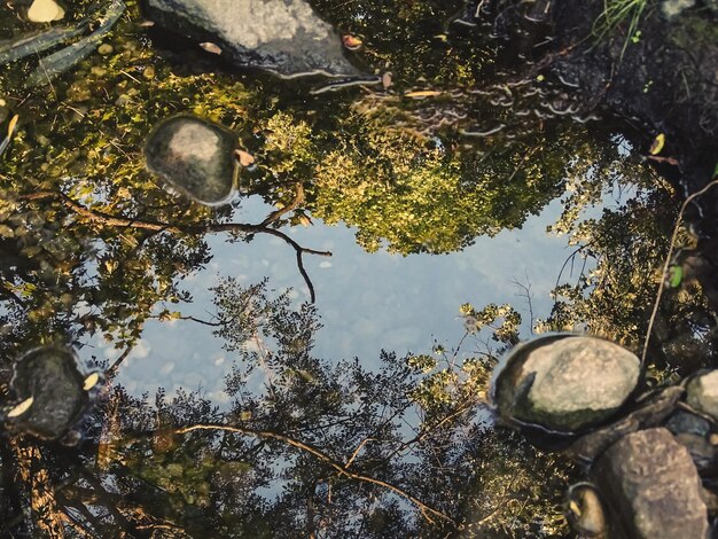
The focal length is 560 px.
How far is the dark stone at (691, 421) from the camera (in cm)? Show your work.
Edges: (668, 420), (710, 432)
Actual span ≈ 18.3 cm
Apparent span = √((710 − 668)² + (432 − 420)²) = 44 px
Distance = focal length × actual span / apparent span = 560 × 18.3 / 44 = 232.9 cm
